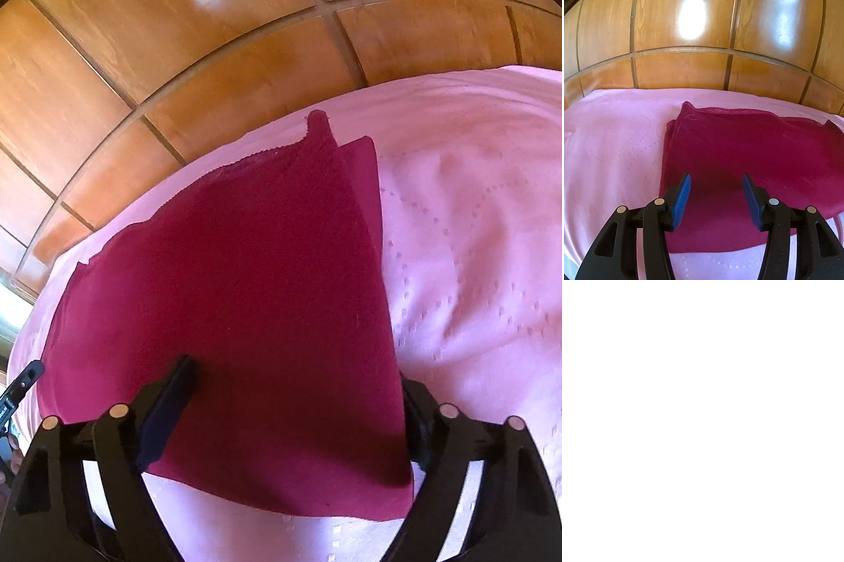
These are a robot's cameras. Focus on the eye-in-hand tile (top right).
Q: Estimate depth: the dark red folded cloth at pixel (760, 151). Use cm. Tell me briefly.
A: Around 18.9 cm.
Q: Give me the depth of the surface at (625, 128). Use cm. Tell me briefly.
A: Close to 27.1 cm.
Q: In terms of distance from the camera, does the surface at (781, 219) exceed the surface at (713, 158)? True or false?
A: False
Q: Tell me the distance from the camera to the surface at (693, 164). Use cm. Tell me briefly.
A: Roughly 17.2 cm from the viewpoint.
